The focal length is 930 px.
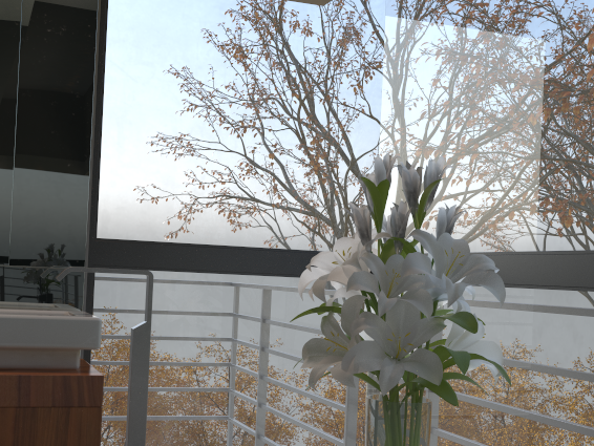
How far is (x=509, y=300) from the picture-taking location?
4.45 meters

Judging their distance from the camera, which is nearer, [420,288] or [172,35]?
[420,288]

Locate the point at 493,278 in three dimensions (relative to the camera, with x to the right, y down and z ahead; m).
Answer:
(0.39, 0.11, 1.87)

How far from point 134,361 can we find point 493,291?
1.19m

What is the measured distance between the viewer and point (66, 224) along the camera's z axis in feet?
9.39

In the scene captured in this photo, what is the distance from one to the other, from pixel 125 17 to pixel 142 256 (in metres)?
3.06

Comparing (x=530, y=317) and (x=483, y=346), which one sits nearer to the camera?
(x=483, y=346)

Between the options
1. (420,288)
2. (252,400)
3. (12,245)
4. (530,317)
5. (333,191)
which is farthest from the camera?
(333,191)

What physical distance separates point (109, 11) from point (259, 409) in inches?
182

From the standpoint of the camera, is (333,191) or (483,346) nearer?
(483,346)

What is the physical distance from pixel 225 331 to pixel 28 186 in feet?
9.08

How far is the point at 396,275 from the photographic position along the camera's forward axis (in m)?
1.90

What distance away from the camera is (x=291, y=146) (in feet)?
19.0

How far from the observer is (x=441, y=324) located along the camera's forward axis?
1.86m

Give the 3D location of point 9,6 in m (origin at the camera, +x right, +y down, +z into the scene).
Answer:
(-0.86, -0.65, 2.82)

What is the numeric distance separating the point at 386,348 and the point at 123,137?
12.0 feet

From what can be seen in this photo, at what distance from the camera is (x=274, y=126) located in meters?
5.82

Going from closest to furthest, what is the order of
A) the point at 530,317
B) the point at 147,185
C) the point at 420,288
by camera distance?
the point at 420,288 < the point at 530,317 < the point at 147,185

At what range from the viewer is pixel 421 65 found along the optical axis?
17.8 ft

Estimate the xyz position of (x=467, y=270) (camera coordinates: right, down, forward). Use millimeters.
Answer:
(349, 97, 1906)

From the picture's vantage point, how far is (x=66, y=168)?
2870 millimetres

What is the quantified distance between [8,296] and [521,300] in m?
2.50

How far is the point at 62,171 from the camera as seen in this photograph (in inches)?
113
